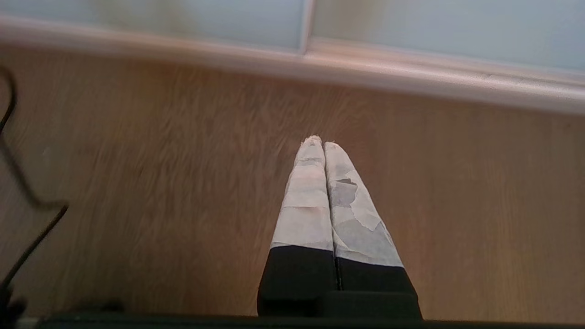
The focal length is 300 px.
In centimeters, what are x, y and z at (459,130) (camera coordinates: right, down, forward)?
(44.0, -9.6, 78.4)

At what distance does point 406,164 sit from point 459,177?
5.71 inches

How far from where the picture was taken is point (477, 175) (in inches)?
29.96

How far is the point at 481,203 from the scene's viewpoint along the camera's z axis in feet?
2.445

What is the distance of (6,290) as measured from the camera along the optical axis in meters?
0.618

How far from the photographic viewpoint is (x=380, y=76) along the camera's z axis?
2.435 feet

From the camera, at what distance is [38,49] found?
2.458ft

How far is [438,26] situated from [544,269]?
0.645 m

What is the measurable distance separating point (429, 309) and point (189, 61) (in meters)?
0.846

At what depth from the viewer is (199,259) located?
0.661 metres

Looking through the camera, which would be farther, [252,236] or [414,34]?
[252,236]

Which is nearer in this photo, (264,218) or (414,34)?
(414,34)

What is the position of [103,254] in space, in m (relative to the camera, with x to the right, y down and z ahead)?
(-0.426, 0.198, 0.648)

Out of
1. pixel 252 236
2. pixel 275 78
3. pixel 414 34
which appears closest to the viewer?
pixel 414 34

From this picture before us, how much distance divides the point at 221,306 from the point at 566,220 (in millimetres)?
888

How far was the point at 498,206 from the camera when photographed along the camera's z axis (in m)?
0.747

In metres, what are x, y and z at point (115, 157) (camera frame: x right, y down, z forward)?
(-0.431, -0.019, 0.699)

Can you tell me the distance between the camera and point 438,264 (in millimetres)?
703

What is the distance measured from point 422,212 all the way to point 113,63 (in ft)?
2.877

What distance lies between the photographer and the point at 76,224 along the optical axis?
0.658 m

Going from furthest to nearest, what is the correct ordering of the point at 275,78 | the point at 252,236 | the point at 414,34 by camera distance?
the point at 275,78 > the point at 252,236 > the point at 414,34

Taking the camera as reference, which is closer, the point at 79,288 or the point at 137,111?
the point at 79,288

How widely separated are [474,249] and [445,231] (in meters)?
0.082
